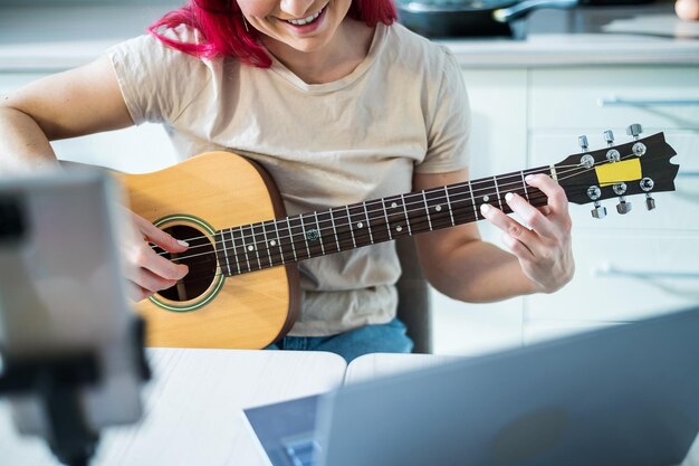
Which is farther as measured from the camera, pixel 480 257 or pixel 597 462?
pixel 480 257

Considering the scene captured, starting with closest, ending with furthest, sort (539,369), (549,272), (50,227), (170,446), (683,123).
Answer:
(50,227) < (539,369) < (170,446) < (549,272) < (683,123)

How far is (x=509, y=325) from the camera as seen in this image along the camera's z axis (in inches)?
78.0

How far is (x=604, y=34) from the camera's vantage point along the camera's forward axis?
184cm

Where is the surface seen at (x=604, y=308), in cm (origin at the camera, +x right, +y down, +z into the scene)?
(57, 17, 192)

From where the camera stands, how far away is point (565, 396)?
1.92 feet

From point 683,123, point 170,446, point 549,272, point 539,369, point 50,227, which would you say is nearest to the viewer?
point 50,227

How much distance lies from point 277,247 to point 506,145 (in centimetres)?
78

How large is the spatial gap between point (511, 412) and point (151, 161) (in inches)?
57.2

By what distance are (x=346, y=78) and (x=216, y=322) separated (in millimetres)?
396

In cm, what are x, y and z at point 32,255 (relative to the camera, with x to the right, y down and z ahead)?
(-14, 1, 39)

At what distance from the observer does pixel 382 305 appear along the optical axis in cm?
132

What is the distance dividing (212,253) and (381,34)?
408 millimetres

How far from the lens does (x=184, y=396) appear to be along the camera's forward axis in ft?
2.96

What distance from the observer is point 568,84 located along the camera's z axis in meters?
1.77

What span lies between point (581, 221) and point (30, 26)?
1.41 meters

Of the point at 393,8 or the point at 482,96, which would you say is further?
the point at 482,96

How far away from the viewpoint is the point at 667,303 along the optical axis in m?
1.90

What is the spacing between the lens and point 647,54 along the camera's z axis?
1.71 m

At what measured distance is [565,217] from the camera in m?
1.06

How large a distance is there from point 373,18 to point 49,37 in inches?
41.5

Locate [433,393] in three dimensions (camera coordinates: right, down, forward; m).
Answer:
(0.05, 0.10, 0.54)

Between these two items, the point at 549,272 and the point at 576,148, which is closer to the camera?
the point at 549,272
